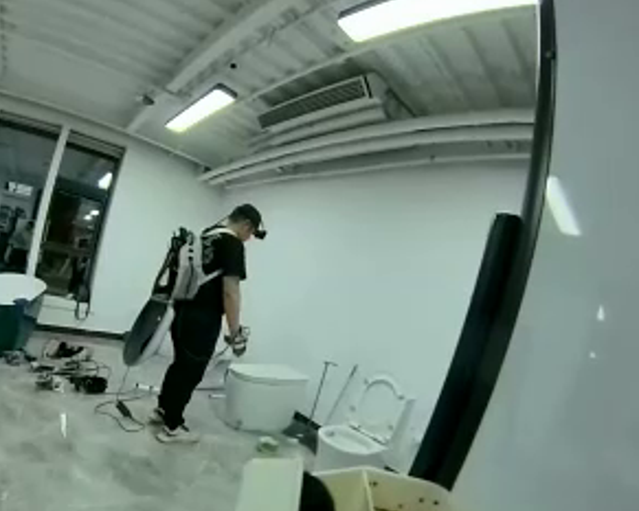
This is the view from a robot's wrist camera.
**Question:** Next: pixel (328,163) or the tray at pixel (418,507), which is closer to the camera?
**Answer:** The tray at pixel (418,507)

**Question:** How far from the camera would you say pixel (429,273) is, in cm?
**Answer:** Roughly 257.4 centimetres

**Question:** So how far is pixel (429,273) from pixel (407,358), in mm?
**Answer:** Roughly 677 millimetres

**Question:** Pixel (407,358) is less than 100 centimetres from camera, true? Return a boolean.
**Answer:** False

